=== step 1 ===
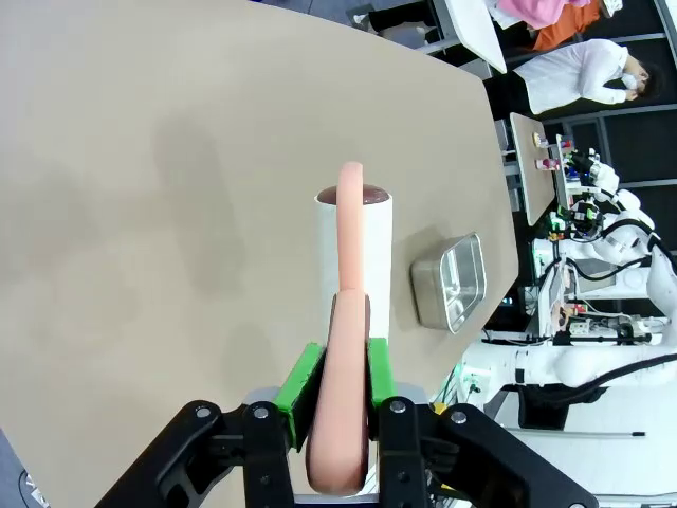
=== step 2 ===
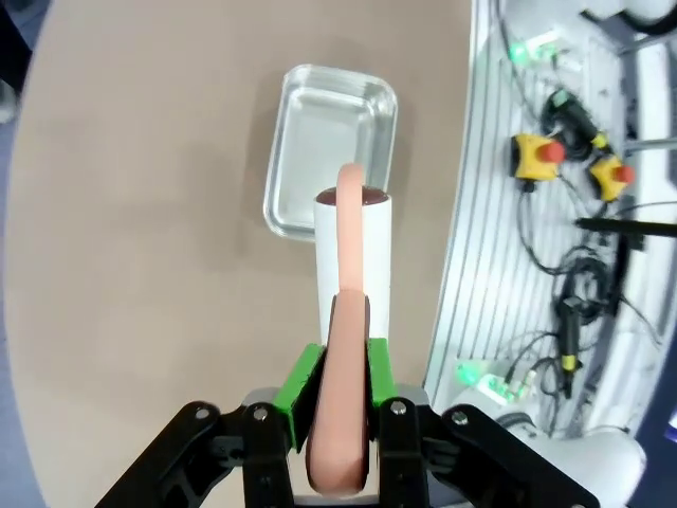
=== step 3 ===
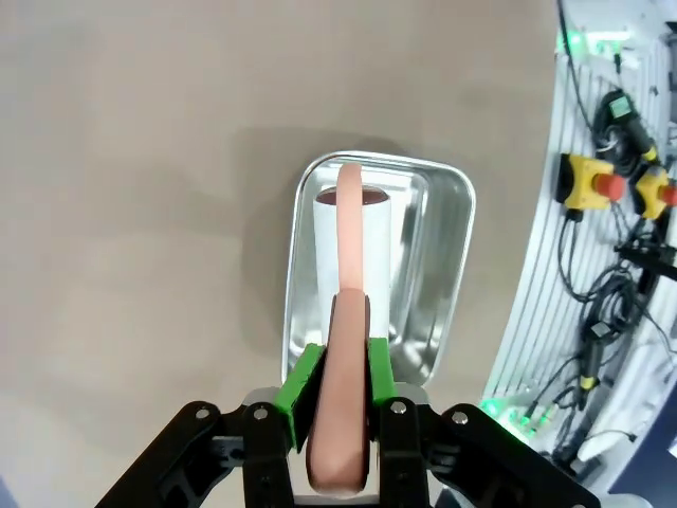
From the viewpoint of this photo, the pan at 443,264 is 11.4 inches away.
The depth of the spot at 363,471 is 3.9 inches.
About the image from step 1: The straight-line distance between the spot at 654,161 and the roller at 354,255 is 199.5 inches.
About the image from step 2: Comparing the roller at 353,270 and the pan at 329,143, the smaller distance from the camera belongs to the roller.
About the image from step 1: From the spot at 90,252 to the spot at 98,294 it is 1.2 inches.
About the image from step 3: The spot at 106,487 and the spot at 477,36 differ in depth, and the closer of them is the spot at 477,36.
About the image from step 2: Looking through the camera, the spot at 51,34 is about 13.5 inches away.
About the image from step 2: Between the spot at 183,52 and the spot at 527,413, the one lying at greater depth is the spot at 527,413.
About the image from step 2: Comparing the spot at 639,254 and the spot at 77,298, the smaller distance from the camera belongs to the spot at 77,298.
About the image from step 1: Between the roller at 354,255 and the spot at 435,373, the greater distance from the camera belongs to the spot at 435,373.
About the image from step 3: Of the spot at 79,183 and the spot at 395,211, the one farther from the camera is the spot at 395,211.
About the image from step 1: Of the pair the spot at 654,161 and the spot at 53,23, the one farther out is the spot at 654,161.
